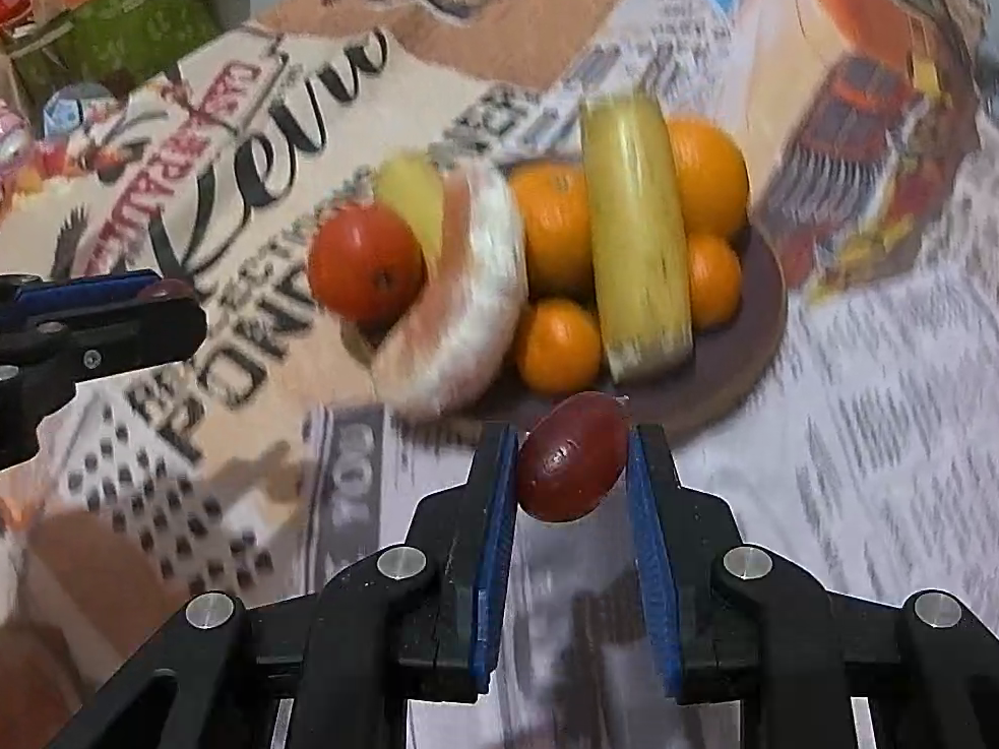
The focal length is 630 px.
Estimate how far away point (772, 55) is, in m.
0.411
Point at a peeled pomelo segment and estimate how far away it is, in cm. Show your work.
Location: (444, 350)
Opposite edges: (414, 419), (507, 185)
Span in the image = √((507 - 414)² + (419 - 185)²) = 252 px
Real span ≈ 9.4 cm
Depth = focal length · real span / span in the image = 630 · 9.4 / 252 = 23.5 cm
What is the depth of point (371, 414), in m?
0.252
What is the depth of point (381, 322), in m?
0.254
